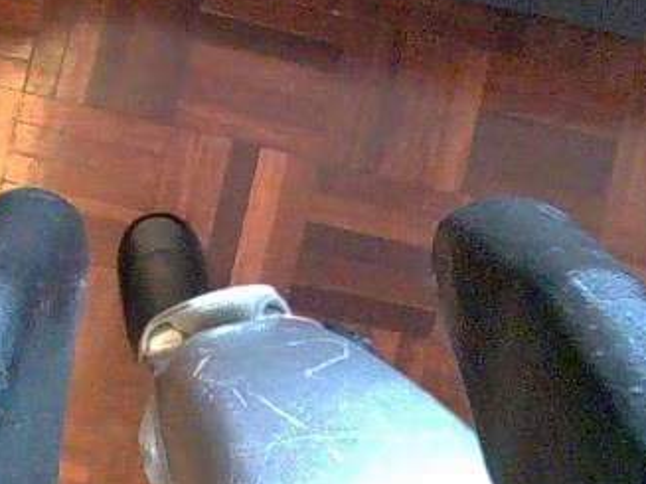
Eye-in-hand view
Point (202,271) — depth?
about 62.2 centimeters
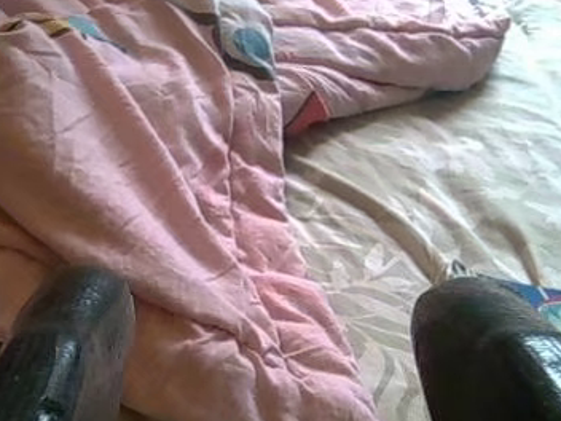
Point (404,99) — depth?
about 59.0 centimeters
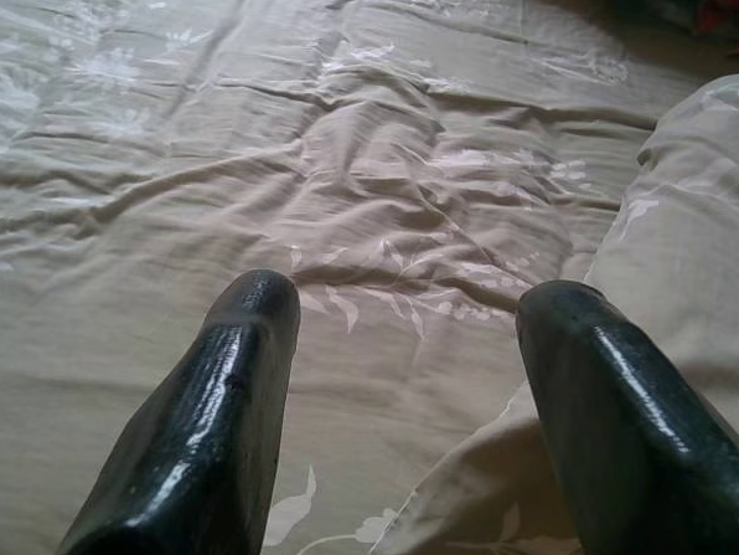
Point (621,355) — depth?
about 6.9 centimeters
